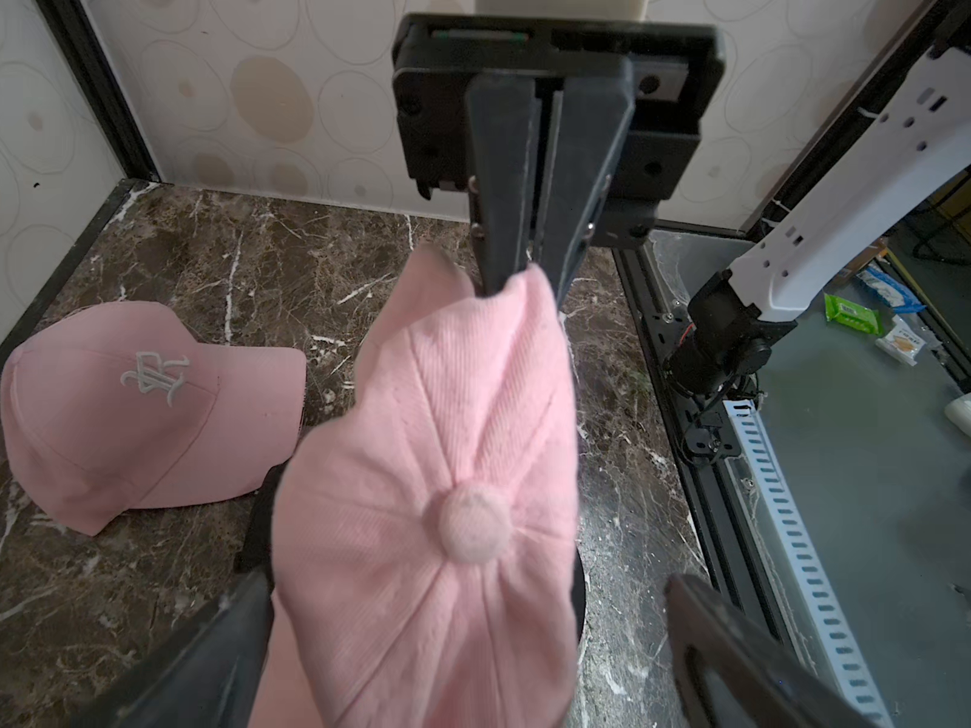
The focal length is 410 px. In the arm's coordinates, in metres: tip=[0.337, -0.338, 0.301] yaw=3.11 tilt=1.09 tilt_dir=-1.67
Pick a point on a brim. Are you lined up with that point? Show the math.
Brim: at (249, 435)
Spot straight below the gripper: (465, 592)
Error right in the image ≈ -0.165 m
Error up in the image ≈ 0.149 m
Image right, in the arm's axes = (cos(yaw), sin(yaw)) = (cos(3.11), sin(3.11)) = (-1.000, 0.032)
Image up, in the arm's axes = (-sin(yaw), cos(yaw)) = (-0.032, -1.000)
Move = error right × image right + error up × image up = -0.165 × (-1.000, 0.032) + 0.149 × (-0.032, -1.000) = (0.160, -0.154) m
Target = tip + move = (0.337, -0.338) + (0.160, -0.154) = (0.497, -0.492) m
Length of the move = √(0.160² + (-0.154)²) = 0.222 m
Lined up (within 0.02 m)? 0.222 ≥ 0.02, so no
